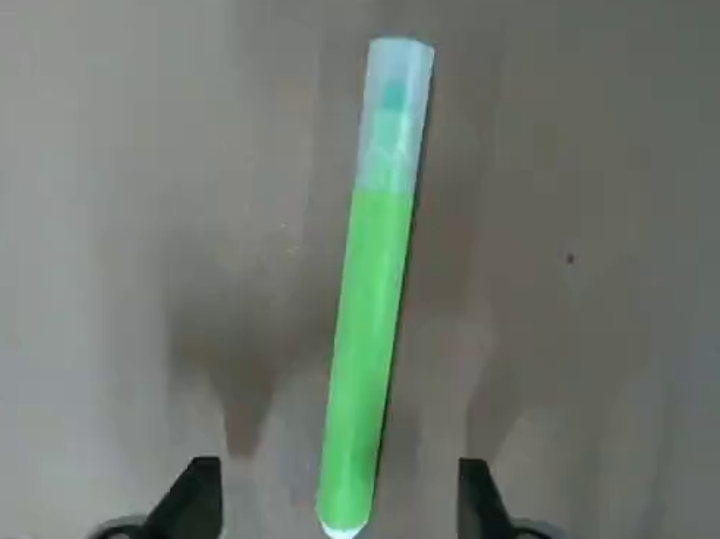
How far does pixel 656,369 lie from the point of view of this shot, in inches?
about 5.9 in
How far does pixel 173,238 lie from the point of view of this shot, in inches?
about 6.0 in
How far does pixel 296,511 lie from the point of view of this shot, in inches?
about 6.5 in
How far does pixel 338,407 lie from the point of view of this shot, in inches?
about 5.9 in
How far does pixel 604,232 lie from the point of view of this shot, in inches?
about 5.7 in
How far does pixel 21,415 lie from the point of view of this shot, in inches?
about 6.5 in
